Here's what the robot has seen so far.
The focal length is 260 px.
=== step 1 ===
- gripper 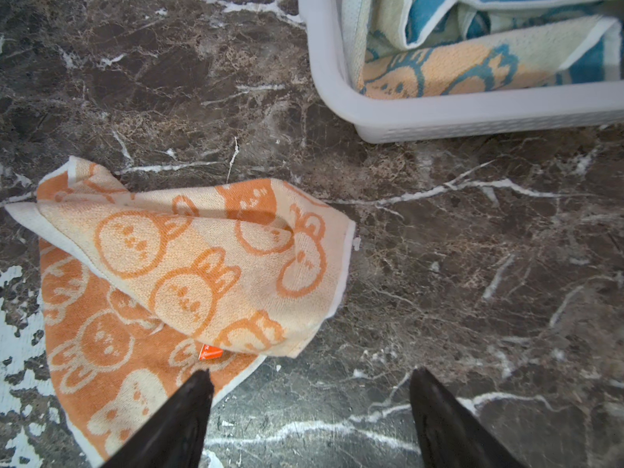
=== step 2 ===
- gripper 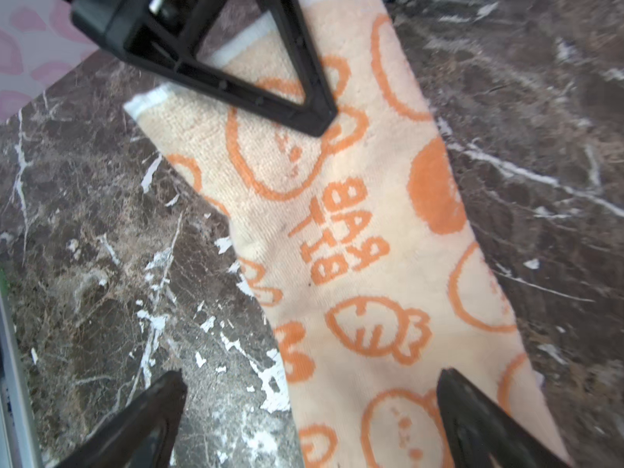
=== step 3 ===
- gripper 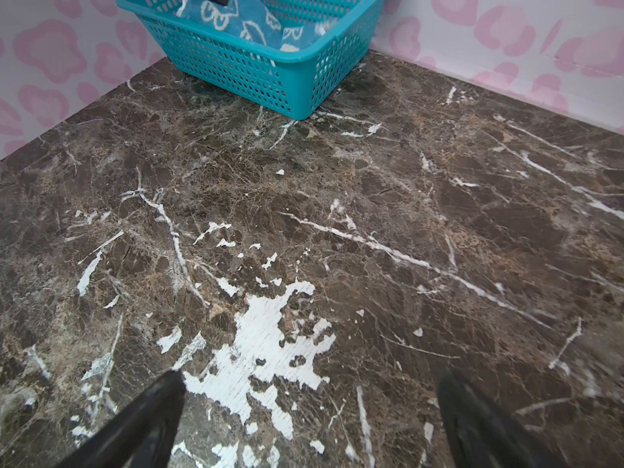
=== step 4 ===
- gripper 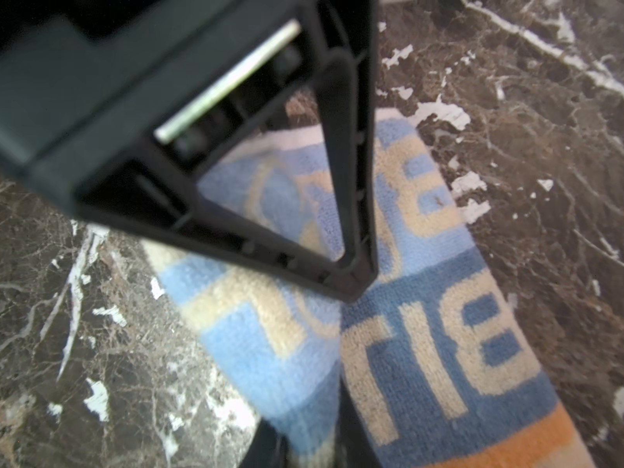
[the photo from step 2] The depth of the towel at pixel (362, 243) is 5.5 inches.
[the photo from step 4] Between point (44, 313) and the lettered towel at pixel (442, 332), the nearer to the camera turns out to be the lettered towel at pixel (442, 332).
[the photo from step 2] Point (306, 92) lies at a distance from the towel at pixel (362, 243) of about 2.9 inches.
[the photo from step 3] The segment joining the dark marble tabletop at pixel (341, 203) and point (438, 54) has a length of 12.5 inches.
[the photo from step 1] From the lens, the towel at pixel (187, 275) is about 7.7 inches away.
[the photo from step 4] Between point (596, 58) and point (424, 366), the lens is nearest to point (424, 366).
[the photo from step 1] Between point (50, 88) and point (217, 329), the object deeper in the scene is point (50, 88).
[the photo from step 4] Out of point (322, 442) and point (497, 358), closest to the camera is point (322, 442).
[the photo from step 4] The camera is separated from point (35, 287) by 5.6 inches.
